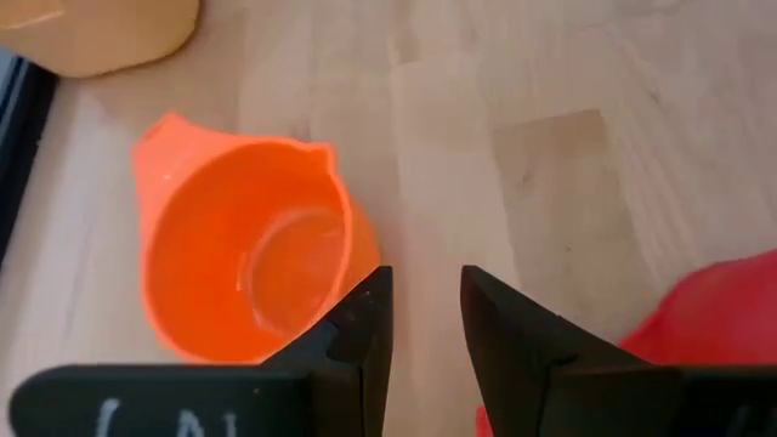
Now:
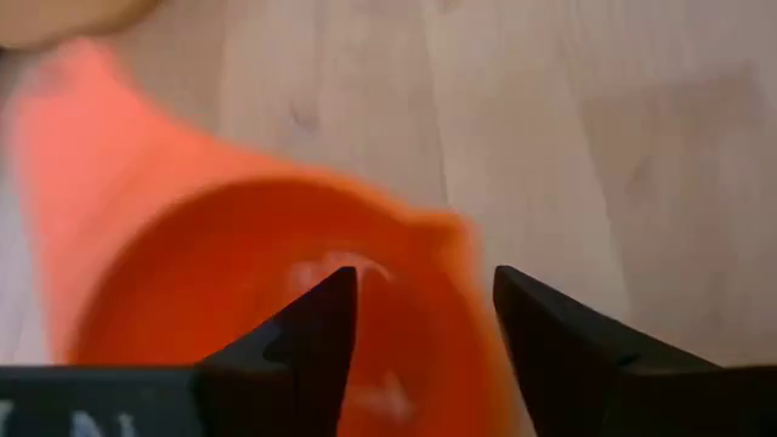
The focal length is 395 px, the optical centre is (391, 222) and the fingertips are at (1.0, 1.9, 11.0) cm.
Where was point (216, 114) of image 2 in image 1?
[237, 127]
